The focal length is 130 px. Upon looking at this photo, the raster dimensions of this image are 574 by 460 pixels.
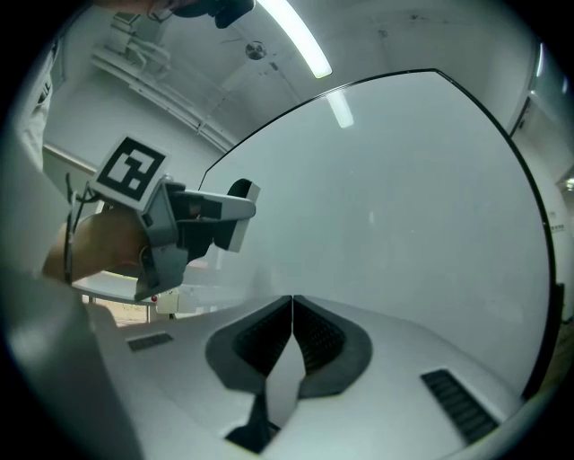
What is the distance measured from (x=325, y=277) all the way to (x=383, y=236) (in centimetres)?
9.5

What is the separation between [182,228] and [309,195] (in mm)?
201

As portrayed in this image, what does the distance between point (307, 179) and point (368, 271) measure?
0.623 feet

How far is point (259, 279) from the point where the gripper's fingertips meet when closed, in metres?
0.15

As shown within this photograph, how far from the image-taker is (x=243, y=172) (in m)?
0.41

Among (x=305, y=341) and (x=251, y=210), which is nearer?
(x=305, y=341)

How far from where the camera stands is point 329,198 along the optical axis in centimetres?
21.2

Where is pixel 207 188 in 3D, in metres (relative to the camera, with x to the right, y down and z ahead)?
(-0.412, -0.207, 0.609)

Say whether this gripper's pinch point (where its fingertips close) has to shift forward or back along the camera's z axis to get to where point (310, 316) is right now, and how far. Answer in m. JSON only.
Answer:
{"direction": "back", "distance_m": 0.026}

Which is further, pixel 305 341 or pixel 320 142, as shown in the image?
pixel 320 142

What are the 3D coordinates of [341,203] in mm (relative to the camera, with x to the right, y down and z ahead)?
(79, -40, 198)

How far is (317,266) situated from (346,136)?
0.829 feet

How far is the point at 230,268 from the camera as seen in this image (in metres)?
0.31

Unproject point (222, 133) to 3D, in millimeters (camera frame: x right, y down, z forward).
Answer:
(-920, -1328, 1537)

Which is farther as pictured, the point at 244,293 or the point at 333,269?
the point at 244,293

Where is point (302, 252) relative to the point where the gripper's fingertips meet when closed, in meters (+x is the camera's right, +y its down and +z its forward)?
(0.028, -0.016, 0.105)

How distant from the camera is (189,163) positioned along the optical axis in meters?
1.56

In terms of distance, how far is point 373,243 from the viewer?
0.517 feet

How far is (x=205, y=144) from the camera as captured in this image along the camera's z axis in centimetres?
171.7

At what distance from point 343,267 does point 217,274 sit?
1.056 feet

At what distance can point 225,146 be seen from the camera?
1749 mm

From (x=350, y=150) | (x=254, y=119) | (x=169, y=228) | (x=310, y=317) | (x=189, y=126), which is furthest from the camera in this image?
(x=254, y=119)

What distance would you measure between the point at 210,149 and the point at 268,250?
235.8 centimetres

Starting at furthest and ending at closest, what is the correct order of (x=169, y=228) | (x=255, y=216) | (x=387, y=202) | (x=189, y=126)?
(x=189, y=126), (x=255, y=216), (x=387, y=202), (x=169, y=228)

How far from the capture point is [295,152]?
29.6 cm

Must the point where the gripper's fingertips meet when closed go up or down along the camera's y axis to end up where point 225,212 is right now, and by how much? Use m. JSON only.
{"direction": "up", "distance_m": 0.074}

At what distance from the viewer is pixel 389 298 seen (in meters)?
0.13
